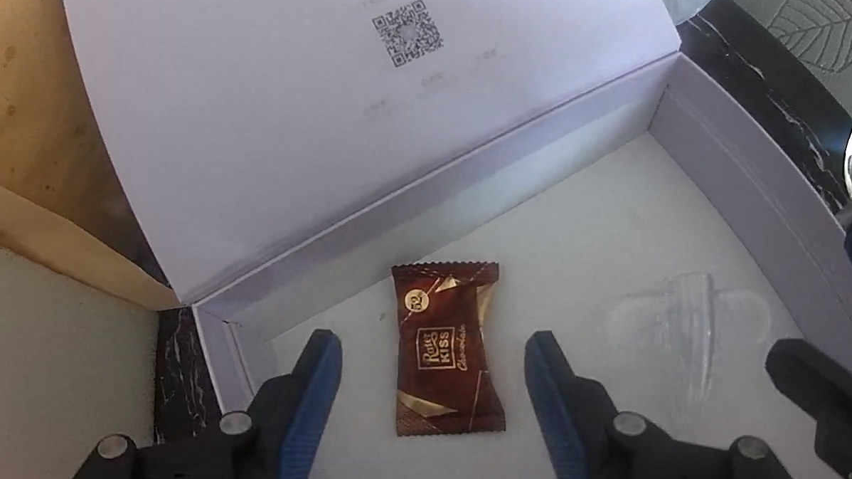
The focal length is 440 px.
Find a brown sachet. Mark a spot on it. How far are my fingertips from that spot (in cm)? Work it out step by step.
Where the fingertips would meet: at (434, 335), depth ≈ 13.1 cm
Brown sachet: at (447, 393), depth ≈ 15.6 cm
Forward = object depth − fingertip depth = 15.6 − 13.1 = 2.5 cm
Right of the fingertips ≈ 0.5 cm
Down from the fingertips ≈ 3.1 cm
Distance = √(forward² + right² + down²) = √(2.5² + 0.5² + 3.1²) = 4.0 cm
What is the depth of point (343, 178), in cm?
13.9
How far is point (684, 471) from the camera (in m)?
0.063
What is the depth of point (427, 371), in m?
0.160
